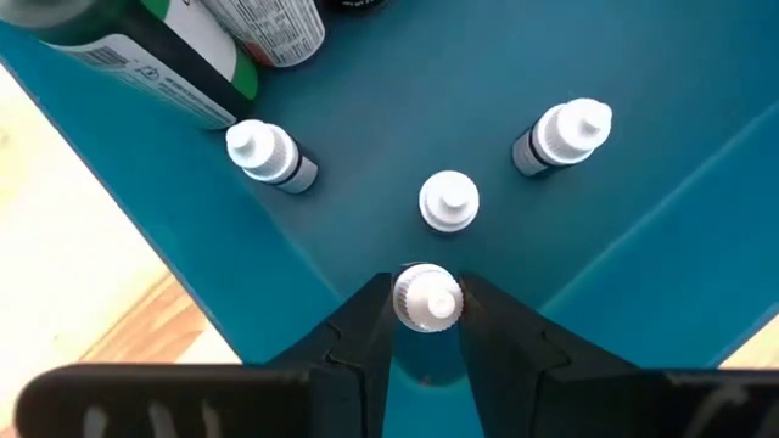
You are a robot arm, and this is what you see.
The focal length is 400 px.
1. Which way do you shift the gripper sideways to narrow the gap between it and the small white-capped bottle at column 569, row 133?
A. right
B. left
A
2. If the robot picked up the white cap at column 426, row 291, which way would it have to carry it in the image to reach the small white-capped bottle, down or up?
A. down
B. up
B
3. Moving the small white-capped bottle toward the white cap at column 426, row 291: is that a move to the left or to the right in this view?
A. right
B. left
B
